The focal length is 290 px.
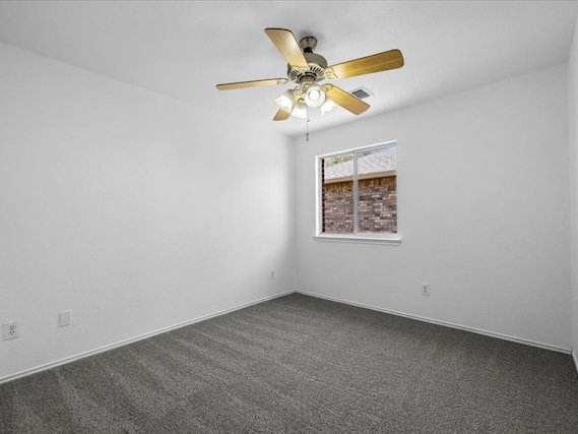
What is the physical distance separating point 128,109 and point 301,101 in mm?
1705

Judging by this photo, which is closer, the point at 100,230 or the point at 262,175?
the point at 100,230

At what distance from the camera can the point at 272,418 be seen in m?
1.75

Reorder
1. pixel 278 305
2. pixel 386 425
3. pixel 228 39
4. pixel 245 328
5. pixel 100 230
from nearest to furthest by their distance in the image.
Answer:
pixel 386 425
pixel 228 39
pixel 100 230
pixel 245 328
pixel 278 305

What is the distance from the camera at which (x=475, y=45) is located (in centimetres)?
227

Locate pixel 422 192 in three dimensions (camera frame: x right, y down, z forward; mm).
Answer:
(1534, -282, 3406)

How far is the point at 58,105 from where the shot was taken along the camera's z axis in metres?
2.40

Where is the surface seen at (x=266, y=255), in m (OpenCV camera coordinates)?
(-0.33, 0.56, 4.21)

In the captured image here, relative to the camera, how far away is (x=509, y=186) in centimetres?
282

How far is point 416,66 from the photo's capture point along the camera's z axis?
8.40 ft

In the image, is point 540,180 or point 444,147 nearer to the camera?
point 540,180

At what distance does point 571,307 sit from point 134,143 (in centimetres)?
421

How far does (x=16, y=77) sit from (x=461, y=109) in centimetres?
398

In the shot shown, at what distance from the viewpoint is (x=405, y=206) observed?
3.54 meters

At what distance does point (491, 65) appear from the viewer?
8.46 feet

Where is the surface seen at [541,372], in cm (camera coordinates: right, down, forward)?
(190, 117, 224)

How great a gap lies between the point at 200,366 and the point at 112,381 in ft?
2.04

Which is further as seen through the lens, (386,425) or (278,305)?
(278,305)

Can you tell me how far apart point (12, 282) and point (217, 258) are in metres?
1.86

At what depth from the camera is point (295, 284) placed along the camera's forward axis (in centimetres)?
469

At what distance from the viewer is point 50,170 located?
2338mm

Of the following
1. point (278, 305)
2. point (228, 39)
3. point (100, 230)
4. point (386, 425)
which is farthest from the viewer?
point (278, 305)

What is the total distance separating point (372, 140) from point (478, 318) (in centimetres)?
234
